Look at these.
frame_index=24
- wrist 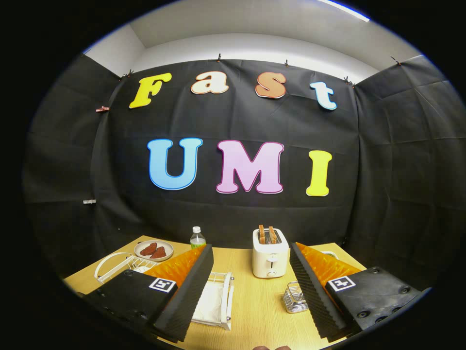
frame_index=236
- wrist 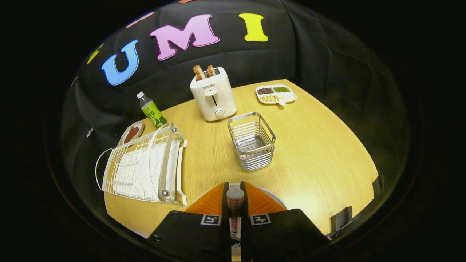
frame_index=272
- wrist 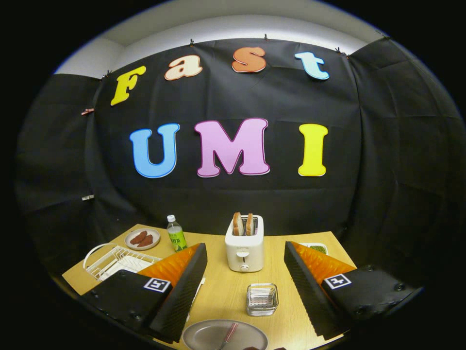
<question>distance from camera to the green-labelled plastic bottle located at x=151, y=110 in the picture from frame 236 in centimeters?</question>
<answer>The estimated depth of the green-labelled plastic bottle located at x=151, y=110 in the picture from frame 236 from the camera is 38.0cm.</answer>
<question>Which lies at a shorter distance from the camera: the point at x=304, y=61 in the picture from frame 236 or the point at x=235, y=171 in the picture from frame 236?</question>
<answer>Comparing the point at x=304, y=61 in the picture from frame 236 with the point at x=235, y=171 in the picture from frame 236, the nearer to the camera is the point at x=235, y=171 in the picture from frame 236.</answer>
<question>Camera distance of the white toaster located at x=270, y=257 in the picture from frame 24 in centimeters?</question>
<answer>The camera's distance to the white toaster located at x=270, y=257 in the picture from frame 24 comes out to 44.8cm.</answer>
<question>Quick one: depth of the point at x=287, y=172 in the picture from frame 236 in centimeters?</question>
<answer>Looking through the camera, the point at x=287, y=172 in the picture from frame 236 is about 24.1cm away.</answer>
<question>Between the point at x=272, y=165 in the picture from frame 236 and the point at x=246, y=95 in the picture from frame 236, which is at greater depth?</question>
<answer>For the point at x=272, y=165 in the picture from frame 236 versus the point at x=246, y=95 in the picture from frame 236, the deeper object is the point at x=246, y=95 in the picture from frame 236.</answer>
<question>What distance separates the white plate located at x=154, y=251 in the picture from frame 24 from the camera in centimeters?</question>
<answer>In camera coordinates, the white plate located at x=154, y=251 in the picture from frame 24 has a depth of 61.5cm.</answer>
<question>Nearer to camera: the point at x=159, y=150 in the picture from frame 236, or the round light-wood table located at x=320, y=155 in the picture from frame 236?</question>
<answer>Of the two, the point at x=159, y=150 in the picture from frame 236 and the round light-wood table located at x=320, y=155 in the picture from frame 236, the one nearest the camera is the round light-wood table located at x=320, y=155 in the picture from frame 236.</answer>
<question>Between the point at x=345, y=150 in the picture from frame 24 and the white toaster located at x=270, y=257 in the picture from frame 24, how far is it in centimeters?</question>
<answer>From the white toaster located at x=270, y=257 in the picture from frame 24 to the point at x=345, y=150 in the picture from frame 24 it is 88.5cm.</answer>
